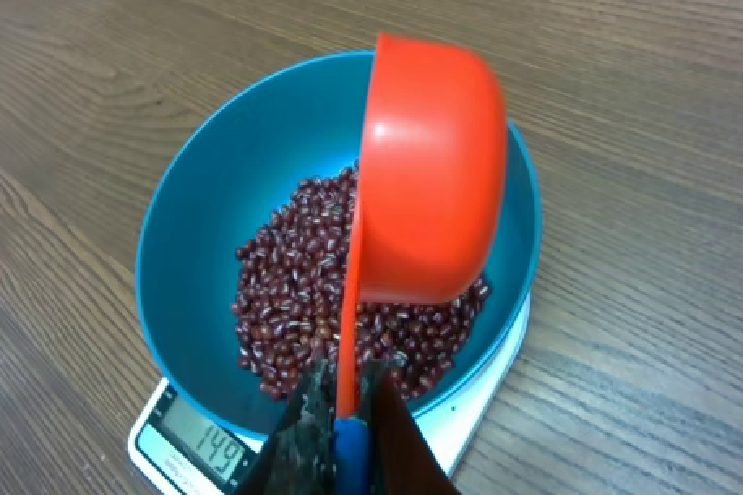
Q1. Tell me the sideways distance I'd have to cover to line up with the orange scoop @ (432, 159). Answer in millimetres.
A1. right 12

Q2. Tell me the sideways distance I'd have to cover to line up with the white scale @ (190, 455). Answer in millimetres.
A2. left 88

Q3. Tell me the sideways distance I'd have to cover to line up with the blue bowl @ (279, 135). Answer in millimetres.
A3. left 43

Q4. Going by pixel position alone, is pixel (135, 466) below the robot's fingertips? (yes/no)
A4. Yes

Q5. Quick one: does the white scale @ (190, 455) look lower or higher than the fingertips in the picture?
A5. Lower

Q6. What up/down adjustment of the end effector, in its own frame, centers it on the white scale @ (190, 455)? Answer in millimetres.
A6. down 157

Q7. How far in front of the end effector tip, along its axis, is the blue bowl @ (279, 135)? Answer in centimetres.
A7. 18.9

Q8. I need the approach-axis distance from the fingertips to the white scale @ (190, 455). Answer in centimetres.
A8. 11.8

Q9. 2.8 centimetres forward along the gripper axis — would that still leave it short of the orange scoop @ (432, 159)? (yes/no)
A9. No

